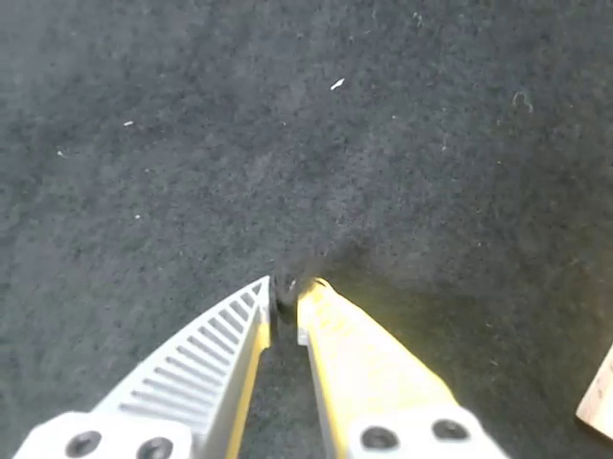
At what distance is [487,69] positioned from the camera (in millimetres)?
143

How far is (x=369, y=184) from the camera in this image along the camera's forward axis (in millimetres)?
144

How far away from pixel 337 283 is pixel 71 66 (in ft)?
0.38

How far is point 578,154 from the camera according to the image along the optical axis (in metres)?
0.14

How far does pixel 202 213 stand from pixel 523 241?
10.6cm

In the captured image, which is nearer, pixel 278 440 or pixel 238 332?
pixel 238 332

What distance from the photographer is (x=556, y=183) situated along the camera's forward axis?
0.14 meters

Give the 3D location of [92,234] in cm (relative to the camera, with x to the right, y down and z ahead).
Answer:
(-6.8, 0.4, 14.6)

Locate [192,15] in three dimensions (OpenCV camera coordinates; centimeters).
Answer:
(-3.5, -6.9, 14.6)

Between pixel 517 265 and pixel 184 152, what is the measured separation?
11.6cm

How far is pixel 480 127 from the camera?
0.470 ft

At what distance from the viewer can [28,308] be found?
14.6 cm

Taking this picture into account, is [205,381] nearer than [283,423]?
Yes

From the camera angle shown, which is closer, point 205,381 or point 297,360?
point 205,381

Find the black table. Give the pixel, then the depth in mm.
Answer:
(288, 115), 144 mm

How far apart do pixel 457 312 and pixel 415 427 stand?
77 millimetres

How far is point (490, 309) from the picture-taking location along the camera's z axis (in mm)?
143

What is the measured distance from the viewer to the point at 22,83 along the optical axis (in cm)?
14.7
